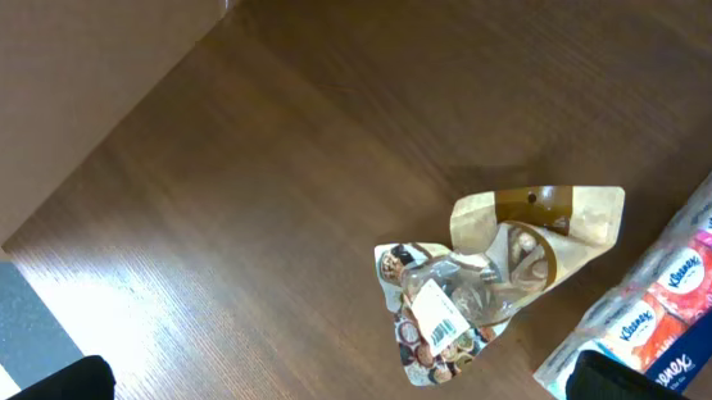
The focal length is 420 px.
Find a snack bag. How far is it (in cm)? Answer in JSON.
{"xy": [531, 231], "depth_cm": 34.8}
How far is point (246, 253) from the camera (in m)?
0.432
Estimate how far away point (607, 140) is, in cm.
40.0
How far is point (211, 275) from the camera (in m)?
0.434
